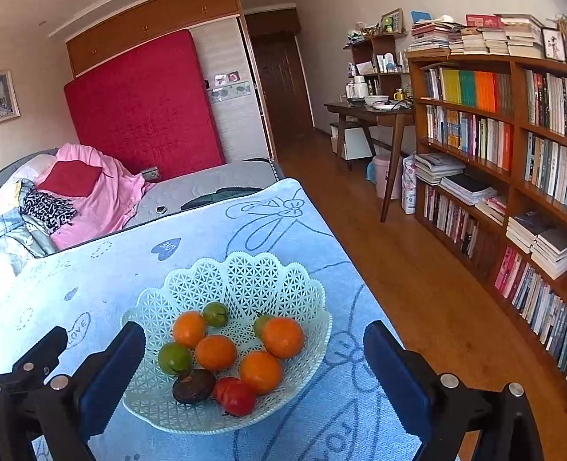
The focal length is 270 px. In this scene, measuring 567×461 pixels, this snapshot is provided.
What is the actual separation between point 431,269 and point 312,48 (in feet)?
13.430

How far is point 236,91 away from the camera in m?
3.067

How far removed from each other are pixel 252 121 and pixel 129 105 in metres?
1.534

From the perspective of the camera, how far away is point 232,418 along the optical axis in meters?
0.171

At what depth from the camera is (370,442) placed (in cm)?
15.9

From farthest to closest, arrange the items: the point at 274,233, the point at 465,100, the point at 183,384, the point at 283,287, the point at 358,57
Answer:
the point at 358,57
the point at 465,100
the point at 274,233
the point at 283,287
the point at 183,384

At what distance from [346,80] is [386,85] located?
1344mm

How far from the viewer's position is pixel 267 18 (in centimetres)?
382.1

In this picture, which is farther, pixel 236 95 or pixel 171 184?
pixel 236 95

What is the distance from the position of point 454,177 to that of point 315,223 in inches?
52.88

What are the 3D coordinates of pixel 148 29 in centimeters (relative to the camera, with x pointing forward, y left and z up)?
(241.7, 156.8, 257.4)

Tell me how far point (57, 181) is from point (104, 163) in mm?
484

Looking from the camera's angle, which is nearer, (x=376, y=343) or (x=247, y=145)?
(x=376, y=343)

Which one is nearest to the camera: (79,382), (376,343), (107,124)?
(79,382)

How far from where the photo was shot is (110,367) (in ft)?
0.223

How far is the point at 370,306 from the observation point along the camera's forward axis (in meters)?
0.288

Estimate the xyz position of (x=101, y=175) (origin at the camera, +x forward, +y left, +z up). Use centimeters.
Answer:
(169.1, 134.5, 43.9)

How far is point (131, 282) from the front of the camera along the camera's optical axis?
402 mm

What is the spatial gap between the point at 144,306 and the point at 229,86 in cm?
336.9

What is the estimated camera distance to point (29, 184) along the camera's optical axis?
1203 mm

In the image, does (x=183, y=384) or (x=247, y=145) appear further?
(x=247, y=145)

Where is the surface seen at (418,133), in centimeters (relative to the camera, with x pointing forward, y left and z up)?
(149.7, -86.3, 61.4)

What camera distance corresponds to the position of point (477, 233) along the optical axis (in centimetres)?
119.6
